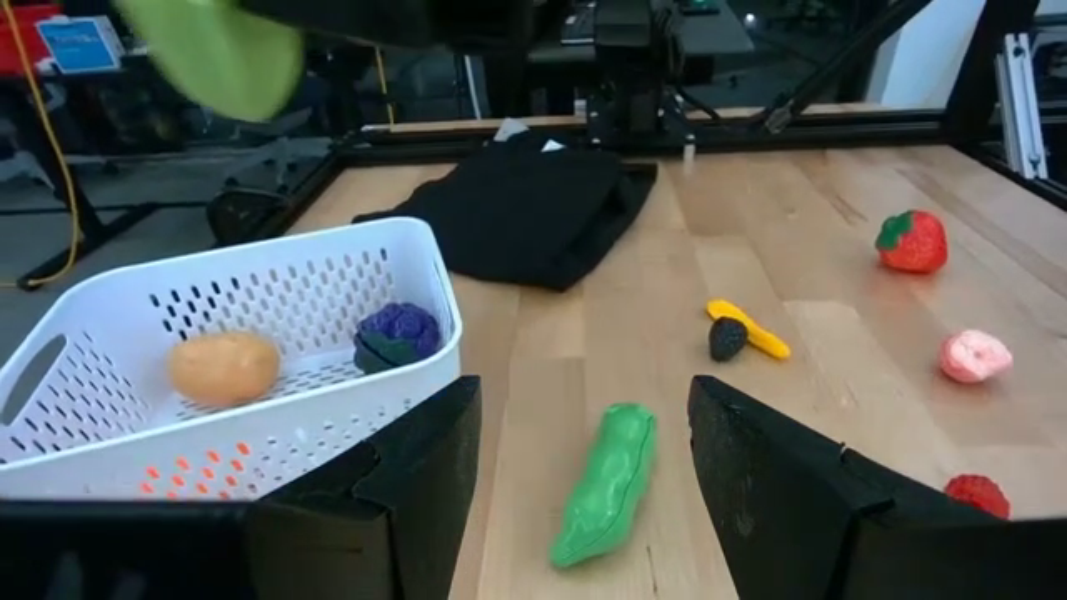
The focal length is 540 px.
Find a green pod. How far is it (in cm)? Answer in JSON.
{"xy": [607, 484], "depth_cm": 23.2}
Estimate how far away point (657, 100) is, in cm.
60.8
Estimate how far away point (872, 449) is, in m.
0.273
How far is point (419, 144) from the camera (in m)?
0.674
